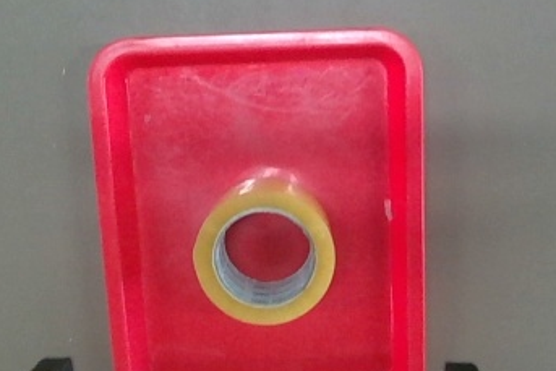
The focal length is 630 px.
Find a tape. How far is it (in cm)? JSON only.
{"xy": [258, 302], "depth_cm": 51.0}
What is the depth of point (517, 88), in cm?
52.5
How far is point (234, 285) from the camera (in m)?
0.515
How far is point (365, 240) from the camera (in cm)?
54.6
